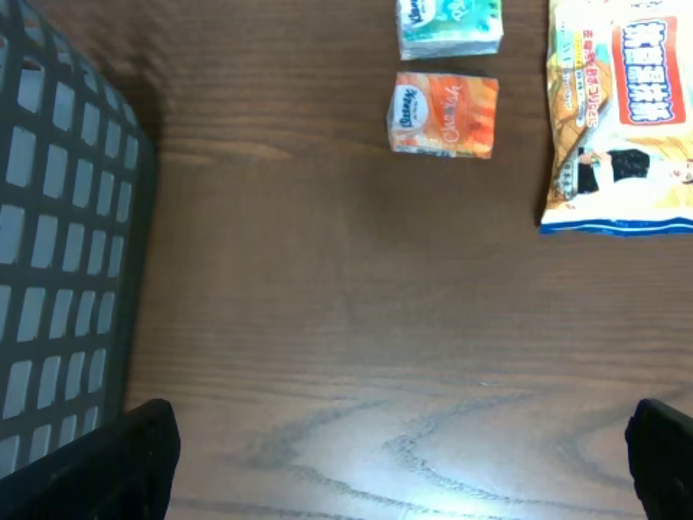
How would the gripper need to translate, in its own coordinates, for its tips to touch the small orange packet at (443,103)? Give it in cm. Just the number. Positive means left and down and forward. -3.2, -2.7, +27.3
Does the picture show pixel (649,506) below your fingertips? yes
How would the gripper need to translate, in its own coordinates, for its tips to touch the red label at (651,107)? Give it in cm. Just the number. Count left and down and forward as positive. -16.9, -2.8, +25.3
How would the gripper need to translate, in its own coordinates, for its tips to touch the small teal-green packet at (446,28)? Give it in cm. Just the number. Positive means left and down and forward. -3.5, -7.5, +30.1
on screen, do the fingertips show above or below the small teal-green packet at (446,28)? below
